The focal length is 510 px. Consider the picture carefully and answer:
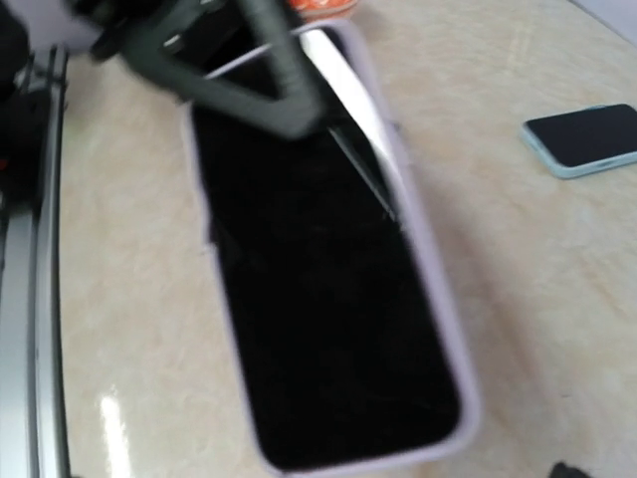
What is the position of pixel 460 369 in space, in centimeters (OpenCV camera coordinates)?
(4.1, 3.6, 13.6)

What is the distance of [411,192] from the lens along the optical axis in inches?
5.94

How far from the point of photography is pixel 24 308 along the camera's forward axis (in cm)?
33.7

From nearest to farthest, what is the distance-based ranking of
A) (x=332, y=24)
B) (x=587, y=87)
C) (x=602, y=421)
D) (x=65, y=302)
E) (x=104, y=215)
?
1. (x=332, y=24)
2. (x=602, y=421)
3. (x=65, y=302)
4. (x=104, y=215)
5. (x=587, y=87)

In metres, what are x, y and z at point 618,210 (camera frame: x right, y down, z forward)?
(0.258, -0.024, 0.390)

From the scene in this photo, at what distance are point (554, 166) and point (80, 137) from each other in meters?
0.443

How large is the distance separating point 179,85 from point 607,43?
62.5 centimetres

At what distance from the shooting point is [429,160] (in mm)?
432

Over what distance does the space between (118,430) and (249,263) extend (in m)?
0.180

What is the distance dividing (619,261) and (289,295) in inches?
12.26

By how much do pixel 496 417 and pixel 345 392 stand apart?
0.581 feet

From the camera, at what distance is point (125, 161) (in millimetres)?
440

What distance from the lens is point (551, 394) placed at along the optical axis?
11.45 inches

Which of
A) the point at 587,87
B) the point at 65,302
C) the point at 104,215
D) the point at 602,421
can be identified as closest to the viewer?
the point at 602,421

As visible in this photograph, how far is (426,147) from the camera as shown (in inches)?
17.43

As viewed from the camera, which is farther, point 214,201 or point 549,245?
point 549,245

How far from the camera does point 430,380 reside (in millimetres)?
139

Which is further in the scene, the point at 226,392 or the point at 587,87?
the point at 587,87

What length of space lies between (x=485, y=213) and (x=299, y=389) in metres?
0.281

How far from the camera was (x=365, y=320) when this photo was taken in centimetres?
15.1

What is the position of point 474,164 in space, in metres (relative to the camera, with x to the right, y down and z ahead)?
(0.139, -0.065, 0.427)

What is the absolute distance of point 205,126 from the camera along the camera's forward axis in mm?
186

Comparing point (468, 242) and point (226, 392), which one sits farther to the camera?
point (468, 242)
